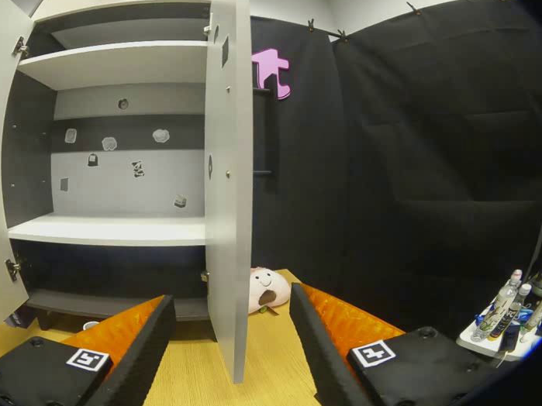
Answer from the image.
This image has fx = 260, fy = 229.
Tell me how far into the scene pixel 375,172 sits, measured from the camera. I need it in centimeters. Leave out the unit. 112.8
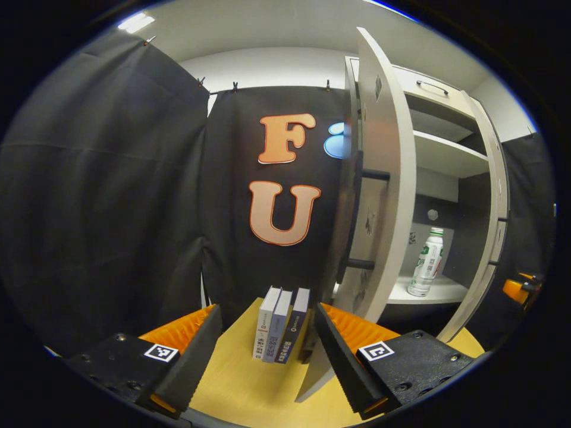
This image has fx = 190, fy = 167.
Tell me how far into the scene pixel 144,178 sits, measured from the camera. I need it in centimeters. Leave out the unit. 52.1
